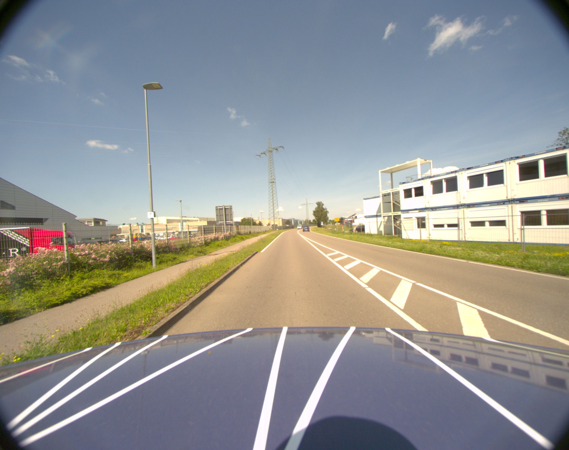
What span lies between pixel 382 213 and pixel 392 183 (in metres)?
4.57

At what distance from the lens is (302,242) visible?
1856 centimetres

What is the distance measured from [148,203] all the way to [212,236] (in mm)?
10364

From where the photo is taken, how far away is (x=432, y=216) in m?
17.1

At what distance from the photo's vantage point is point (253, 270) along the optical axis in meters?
7.87

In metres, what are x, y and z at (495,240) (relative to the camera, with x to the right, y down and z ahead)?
(14.43, 0.90, 13.75)

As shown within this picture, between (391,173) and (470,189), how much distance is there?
39.9 ft

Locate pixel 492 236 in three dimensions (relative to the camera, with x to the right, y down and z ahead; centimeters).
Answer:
(1436, 66, 1385)

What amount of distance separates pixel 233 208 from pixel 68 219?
226 ft

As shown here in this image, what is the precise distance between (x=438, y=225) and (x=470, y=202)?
336 centimetres

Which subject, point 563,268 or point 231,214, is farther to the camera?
point 231,214

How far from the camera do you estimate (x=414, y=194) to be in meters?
18.4

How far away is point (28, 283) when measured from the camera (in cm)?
528

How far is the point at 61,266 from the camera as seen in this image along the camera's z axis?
19.9 ft

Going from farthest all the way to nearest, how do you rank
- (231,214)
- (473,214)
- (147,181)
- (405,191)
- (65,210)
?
(65,210) > (231,214) > (405,191) > (473,214) > (147,181)

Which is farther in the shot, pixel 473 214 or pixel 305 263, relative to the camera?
pixel 473 214

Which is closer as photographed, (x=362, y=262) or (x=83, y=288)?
(x=83, y=288)

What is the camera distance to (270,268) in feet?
26.6

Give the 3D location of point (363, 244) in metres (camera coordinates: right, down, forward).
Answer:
(6.09, 1.36, 15.62)

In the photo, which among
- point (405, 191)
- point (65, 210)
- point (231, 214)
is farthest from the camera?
point (65, 210)

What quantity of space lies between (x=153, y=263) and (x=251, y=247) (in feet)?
23.6

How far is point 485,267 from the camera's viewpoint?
695cm

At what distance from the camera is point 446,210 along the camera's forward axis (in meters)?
16.1
